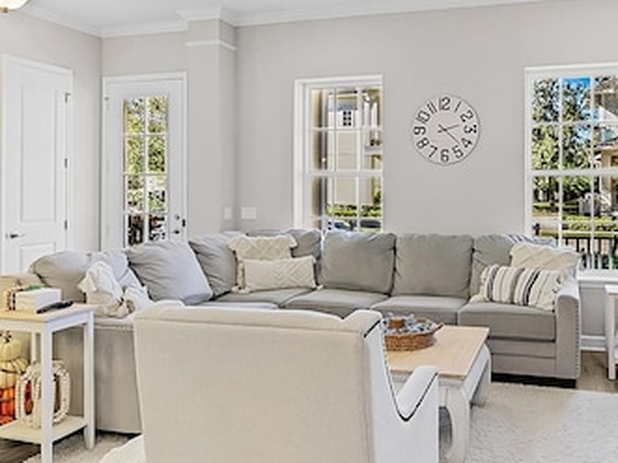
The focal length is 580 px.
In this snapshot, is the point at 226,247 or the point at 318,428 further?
the point at 226,247

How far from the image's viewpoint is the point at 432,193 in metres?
4.92

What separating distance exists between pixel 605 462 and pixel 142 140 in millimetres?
5112

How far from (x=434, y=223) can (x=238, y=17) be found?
2692mm

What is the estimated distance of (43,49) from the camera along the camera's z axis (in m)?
5.73

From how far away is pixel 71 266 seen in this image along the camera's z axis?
3.41 meters

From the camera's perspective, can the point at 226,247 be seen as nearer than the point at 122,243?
Yes

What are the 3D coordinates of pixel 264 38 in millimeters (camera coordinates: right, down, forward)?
(-391, -1832, 5555)

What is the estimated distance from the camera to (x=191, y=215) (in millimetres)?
5660

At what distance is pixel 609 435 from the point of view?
2.85 metres

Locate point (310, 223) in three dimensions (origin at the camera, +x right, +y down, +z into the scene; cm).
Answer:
(5, -9, 563)

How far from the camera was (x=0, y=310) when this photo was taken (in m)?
3.06

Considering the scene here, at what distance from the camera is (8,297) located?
3.03 metres

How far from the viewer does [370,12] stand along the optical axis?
16.5 feet

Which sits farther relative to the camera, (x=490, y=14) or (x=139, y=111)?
(x=139, y=111)

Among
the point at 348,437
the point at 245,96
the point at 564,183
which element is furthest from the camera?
the point at 245,96

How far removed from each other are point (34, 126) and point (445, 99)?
3.67 meters

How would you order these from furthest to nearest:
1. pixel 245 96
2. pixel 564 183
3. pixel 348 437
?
pixel 245 96
pixel 564 183
pixel 348 437

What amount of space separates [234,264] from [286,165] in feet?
3.83

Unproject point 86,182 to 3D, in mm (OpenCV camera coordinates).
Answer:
(-2149, -514, 6290)

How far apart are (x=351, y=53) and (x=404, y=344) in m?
3.12

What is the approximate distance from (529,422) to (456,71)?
9.63ft

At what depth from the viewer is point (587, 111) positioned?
14.6 ft
